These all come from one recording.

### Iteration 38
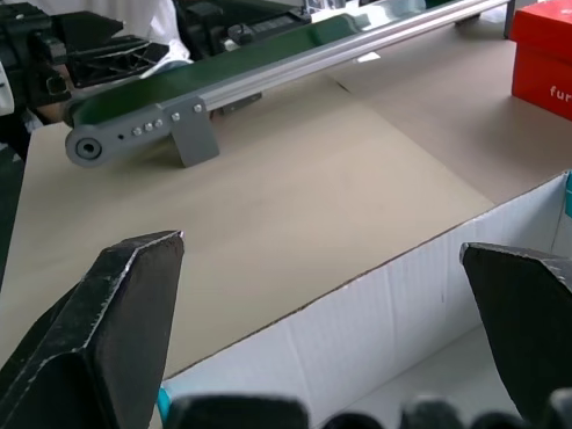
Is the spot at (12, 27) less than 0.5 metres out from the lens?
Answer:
Yes.
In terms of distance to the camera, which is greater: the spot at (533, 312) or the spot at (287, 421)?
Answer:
The spot at (533, 312).
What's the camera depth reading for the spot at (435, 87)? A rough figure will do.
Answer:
0.52 metres.
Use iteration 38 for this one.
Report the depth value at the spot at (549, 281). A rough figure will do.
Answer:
0.07 metres.
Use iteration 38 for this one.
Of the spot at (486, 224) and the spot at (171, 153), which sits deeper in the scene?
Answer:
The spot at (171, 153).

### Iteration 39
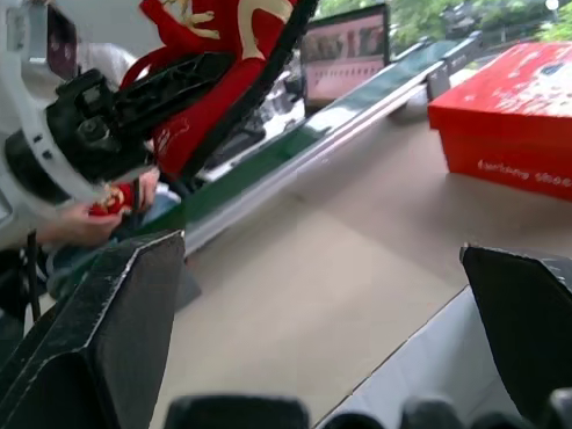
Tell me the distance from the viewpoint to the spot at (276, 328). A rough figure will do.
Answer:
0.41 metres.
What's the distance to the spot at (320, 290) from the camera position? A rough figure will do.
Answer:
0.43 metres.
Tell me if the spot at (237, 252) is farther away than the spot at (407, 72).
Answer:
No.
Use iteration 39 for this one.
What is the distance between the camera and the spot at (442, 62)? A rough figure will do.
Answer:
0.61 metres.

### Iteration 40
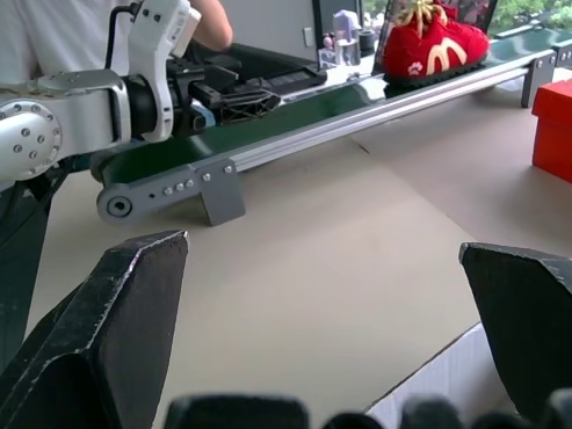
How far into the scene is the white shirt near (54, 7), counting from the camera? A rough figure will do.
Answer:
0.91 metres.
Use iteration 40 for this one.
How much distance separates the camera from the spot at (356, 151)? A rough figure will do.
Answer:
0.56 metres.
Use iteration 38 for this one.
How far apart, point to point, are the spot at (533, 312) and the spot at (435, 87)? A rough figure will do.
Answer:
0.49 metres.

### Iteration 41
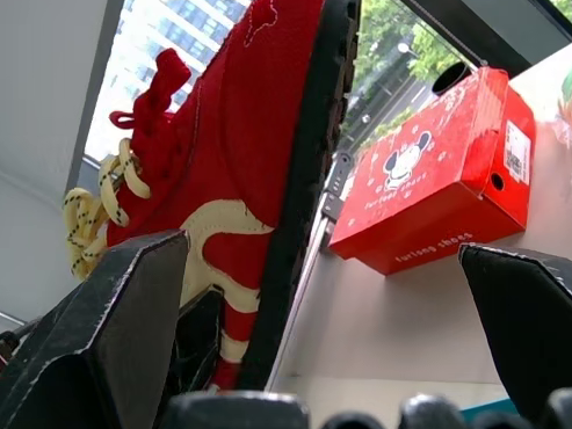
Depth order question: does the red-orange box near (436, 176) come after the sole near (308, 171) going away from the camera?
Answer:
Yes.
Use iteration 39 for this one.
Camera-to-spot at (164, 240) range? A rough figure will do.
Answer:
0.09 metres.
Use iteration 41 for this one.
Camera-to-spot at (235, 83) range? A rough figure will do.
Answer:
0.13 metres.
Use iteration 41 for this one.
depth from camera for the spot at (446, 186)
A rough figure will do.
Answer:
0.39 metres.
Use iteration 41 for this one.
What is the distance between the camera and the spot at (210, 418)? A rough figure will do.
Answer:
0.05 metres.
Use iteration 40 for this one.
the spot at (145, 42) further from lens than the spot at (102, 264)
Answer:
Yes.
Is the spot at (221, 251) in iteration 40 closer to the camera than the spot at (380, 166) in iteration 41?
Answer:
Yes.
